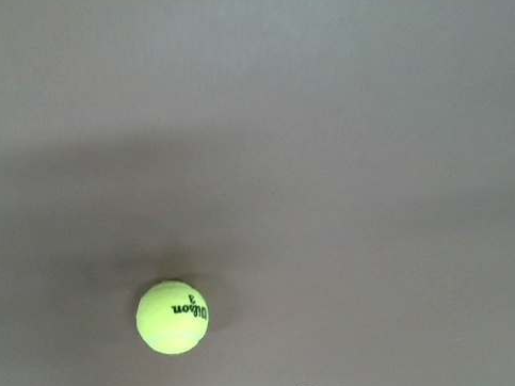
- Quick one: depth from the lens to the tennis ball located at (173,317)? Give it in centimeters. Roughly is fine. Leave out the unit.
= 36
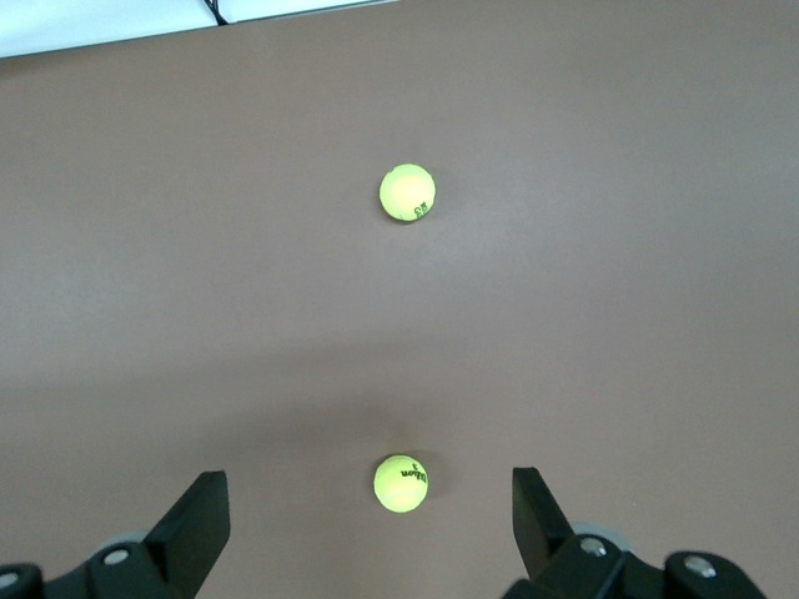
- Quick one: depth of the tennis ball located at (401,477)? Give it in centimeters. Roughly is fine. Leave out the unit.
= 58
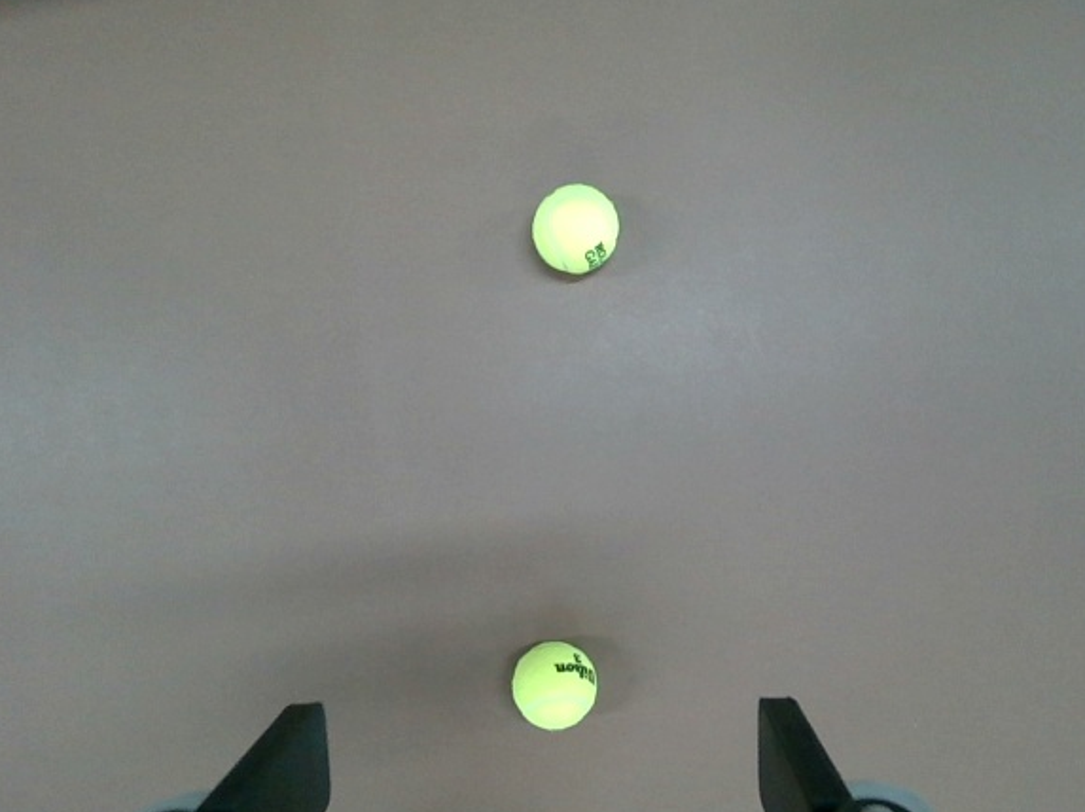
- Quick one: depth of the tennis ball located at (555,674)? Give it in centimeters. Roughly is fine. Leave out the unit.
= 56
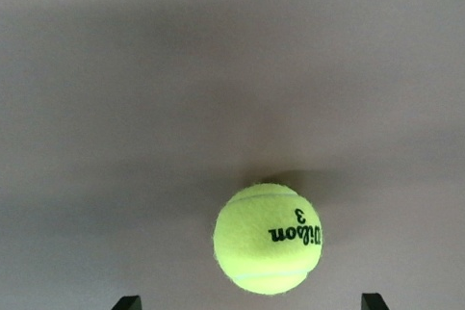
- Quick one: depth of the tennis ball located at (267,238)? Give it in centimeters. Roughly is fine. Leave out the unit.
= 20
